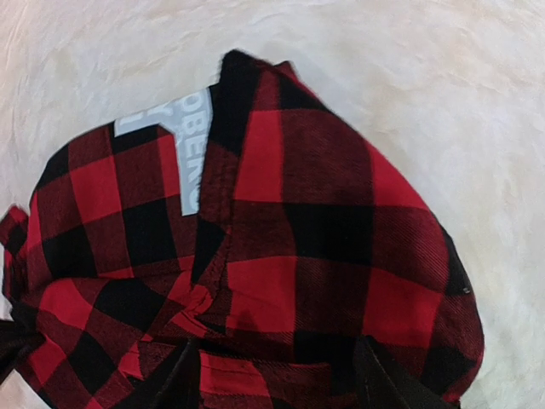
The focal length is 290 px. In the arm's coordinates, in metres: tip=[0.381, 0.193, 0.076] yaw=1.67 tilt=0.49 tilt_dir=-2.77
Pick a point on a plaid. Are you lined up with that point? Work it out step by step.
Plaid: pixel (311, 249)
Going straight down, the gripper lands at: (288, 317)
Offset right in the image ≈ 0.011 m
Offset up in the image ≈ 0.033 m
Image right, in the arm's axes = (cos(yaw), sin(yaw)) = (cos(1.67), sin(1.67)) = (-0.099, 0.995)
Image up, in the arm's axes = (-sin(yaw), cos(yaw)) = (-0.995, -0.099)
Move = offset right × image right + offset up × image up = 0.011 × (-0.099, 0.995) + 0.033 × (-0.995, -0.099) = (-0.034, 0.008) m
New position = tip + move = (0.381, 0.193) + (-0.034, 0.008) = (0.347, 0.201) m
Length of the move = √((-0.034)² + 0.008²) = 0.035 m
Lined up (within 0.02 m)? 0.035 ≥ 0.02, so no
